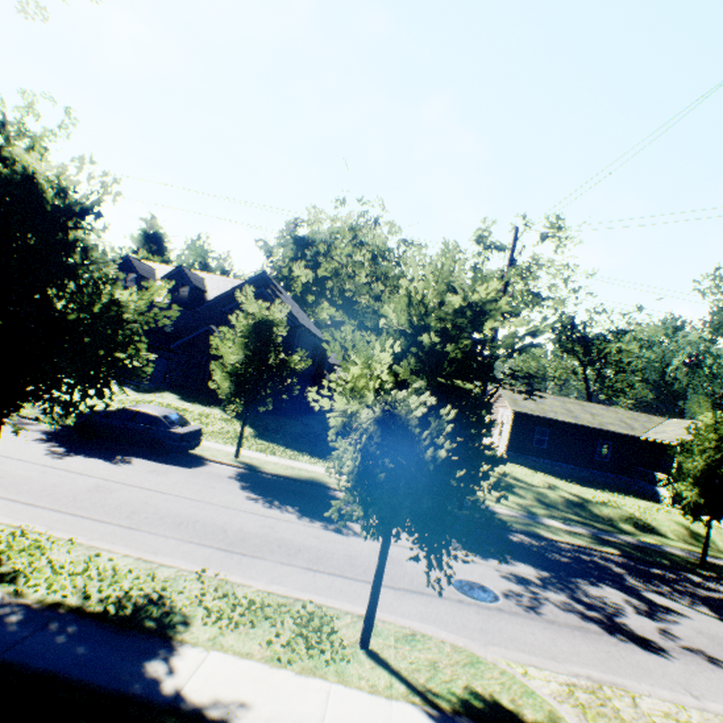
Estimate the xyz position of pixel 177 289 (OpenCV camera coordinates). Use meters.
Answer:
(-16.85, -6.52, 39.17)

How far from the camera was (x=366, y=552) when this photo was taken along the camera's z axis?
35.5 ft

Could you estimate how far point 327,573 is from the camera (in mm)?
9173

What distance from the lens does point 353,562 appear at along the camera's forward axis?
32.8ft

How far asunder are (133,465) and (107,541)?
625cm

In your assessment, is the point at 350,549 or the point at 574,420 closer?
the point at 350,549

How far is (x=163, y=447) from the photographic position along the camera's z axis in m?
16.1

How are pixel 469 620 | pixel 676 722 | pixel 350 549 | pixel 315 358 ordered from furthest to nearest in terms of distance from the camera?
pixel 315 358
pixel 350 549
pixel 469 620
pixel 676 722

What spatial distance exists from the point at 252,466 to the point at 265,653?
1166 centimetres

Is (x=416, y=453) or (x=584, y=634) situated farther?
(x=584, y=634)

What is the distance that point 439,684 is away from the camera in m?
6.05

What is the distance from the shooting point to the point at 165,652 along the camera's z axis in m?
5.60

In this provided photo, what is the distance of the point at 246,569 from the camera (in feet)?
28.3

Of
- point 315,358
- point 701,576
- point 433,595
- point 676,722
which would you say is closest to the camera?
point 676,722

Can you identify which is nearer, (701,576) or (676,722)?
(676,722)

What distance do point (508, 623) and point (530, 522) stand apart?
1007 cm

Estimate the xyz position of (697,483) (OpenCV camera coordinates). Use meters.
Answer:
(12.79, 4.70, 15.68)

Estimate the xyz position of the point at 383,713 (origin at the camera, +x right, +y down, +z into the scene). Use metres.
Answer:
(0.30, 4.59, 5.28)

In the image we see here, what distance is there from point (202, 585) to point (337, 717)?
3539mm

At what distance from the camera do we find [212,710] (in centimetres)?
480

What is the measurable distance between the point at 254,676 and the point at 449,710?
270 cm

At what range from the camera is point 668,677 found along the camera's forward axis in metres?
7.62

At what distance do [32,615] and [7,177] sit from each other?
6469 mm
